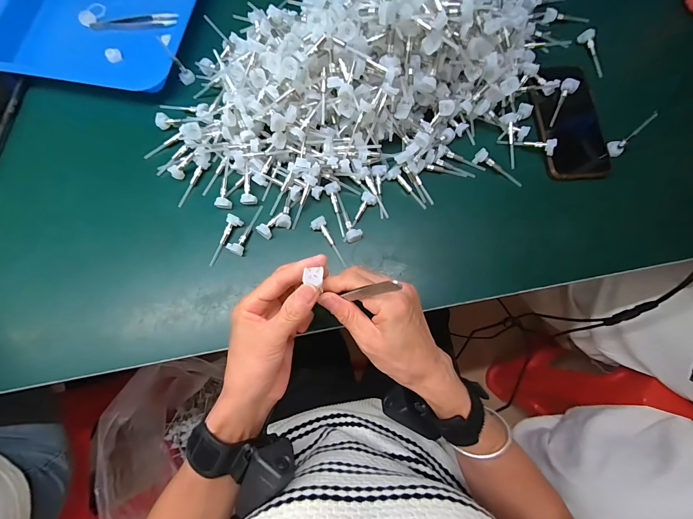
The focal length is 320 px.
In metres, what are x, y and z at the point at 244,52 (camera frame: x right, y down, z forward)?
(-0.119, -0.243, 0.371)

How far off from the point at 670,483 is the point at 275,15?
860 millimetres

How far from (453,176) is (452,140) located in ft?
0.147

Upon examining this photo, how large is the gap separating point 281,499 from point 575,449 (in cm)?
54.1

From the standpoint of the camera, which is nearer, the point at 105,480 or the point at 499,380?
the point at 105,480

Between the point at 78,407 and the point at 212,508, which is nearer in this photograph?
the point at 212,508

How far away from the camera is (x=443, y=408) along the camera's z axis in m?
0.276

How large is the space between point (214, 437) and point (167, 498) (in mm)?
78

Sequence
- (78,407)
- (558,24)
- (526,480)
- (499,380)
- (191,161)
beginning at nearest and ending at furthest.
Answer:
1. (526,480)
2. (191,161)
3. (558,24)
4. (78,407)
5. (499,380)

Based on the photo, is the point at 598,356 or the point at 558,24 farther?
the point at 598,356

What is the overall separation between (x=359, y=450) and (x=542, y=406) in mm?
758

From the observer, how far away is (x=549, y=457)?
549 millimetres

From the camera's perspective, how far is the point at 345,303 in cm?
27.3

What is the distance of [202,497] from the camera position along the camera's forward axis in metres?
0.273

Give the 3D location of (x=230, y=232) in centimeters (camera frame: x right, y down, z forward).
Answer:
(-13.7, -3.2, 37.4)

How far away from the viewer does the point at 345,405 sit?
455 millimetres

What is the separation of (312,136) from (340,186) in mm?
66

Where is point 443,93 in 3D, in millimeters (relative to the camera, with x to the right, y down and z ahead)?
(119, -205, 389)

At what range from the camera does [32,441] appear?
1.595 ft

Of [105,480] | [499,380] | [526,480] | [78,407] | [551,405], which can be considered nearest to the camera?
[526,480]

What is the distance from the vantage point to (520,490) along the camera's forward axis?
0.293 m

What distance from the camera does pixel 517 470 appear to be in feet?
0.976

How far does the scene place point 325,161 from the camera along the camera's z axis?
0.379 metres
